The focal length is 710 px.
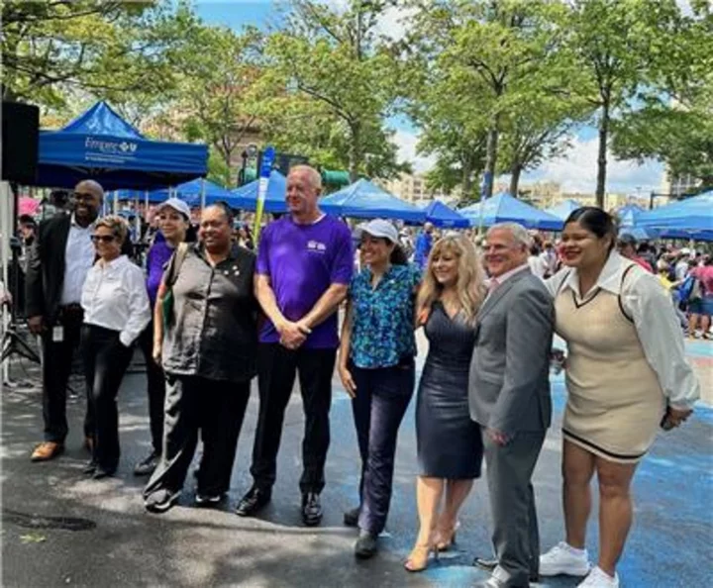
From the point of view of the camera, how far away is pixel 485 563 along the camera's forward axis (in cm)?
373

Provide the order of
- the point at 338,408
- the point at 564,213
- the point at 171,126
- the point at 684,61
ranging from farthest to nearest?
the point at 171,126, the point at 564,213, the point at 684,61, the point at 338,408

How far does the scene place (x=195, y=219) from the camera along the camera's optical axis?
12.9 m

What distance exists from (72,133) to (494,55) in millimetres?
16979

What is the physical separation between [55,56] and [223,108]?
65.3ft

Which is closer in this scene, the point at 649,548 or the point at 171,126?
the point at 649,548

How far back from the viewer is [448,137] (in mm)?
33906

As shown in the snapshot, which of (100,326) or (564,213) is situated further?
(564,213)

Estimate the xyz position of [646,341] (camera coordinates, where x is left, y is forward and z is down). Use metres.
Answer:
(-1.27, 3.13, 0.21)

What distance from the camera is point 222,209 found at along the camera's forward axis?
4246mm

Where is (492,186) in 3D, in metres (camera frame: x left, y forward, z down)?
(-5.23, 27.44, -4.13)

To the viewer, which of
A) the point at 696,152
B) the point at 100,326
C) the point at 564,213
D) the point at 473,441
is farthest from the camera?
the point at 696,152

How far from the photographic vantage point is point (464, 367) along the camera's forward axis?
3.60 meters

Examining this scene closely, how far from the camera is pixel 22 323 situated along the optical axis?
981 cm

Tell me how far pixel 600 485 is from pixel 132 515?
2.64 m

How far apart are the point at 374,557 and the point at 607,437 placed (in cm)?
139

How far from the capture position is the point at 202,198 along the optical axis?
12445 millimetres

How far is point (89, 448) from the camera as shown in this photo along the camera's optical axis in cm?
539

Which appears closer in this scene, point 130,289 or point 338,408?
point 130,289

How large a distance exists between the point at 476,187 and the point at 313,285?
152 ft

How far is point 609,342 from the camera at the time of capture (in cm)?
323

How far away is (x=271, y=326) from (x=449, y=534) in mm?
1538

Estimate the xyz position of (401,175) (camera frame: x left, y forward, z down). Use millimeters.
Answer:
(-3625, 57469, -9521)
